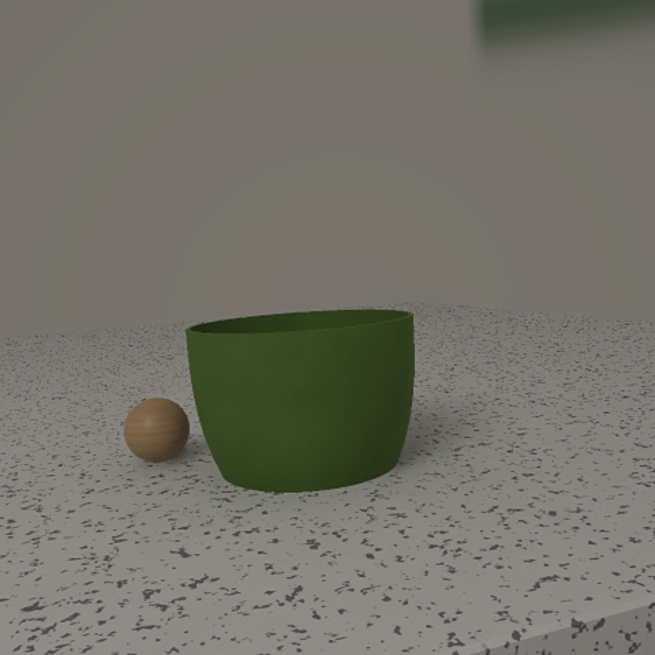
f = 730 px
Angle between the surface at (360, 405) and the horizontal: 83 degrees
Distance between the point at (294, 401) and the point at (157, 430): 125 millimetres
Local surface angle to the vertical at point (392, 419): 11 degrees
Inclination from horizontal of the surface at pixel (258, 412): 83 degrees
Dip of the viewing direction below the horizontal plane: 6 degrees
